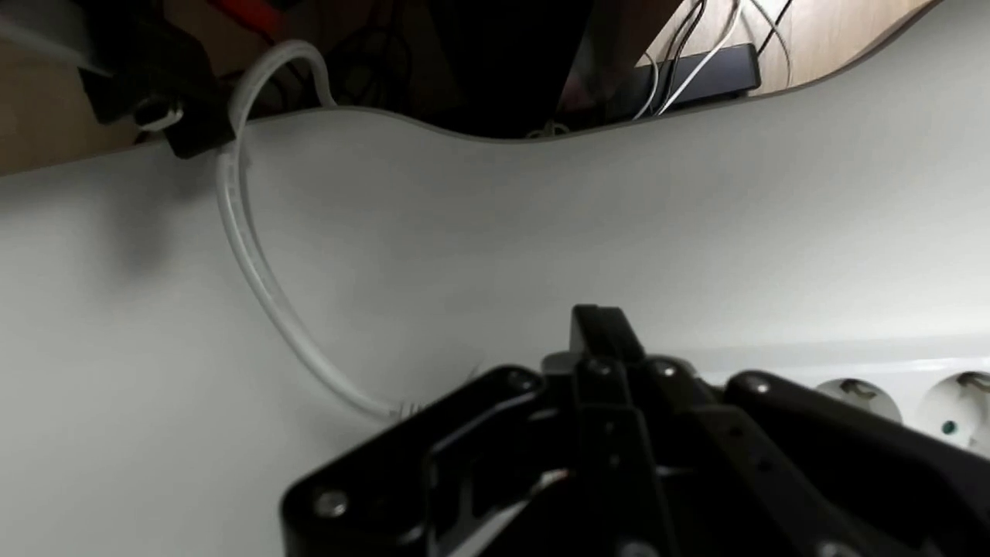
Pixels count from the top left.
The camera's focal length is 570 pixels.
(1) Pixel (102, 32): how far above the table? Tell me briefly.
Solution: Pixel (102, 32) is 2.4 inches above the table.
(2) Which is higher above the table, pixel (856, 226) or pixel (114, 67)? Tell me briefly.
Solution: The one that's higher is pixel (114, 67).
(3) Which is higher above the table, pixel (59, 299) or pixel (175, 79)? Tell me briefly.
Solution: Of pixel (59, 299) and pixel (175, 79), pixel (175, 79) is higher.
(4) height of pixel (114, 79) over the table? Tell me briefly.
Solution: Pixel (114, 79) is 2.2 inches above the table.
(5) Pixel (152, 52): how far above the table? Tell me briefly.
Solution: Measured up from the table, pixel (152, 52) is at 2.0 inches.
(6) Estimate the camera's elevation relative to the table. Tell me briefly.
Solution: The lens's height over the table is 9.1 inches.
